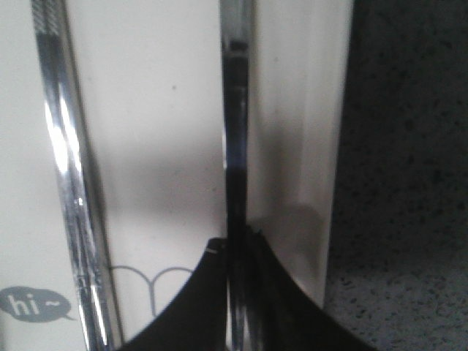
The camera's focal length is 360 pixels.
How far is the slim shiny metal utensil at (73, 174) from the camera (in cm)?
12.8
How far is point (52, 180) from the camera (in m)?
0.127
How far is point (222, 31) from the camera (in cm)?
10.5
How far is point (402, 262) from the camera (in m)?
0.127
